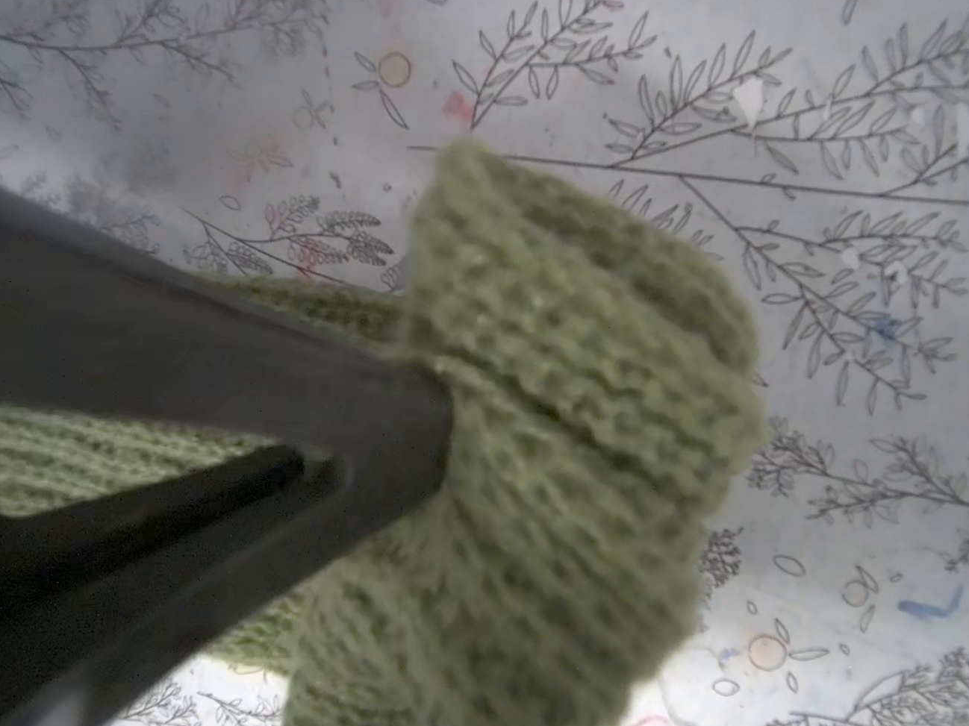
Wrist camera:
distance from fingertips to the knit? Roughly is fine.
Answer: 4 cm
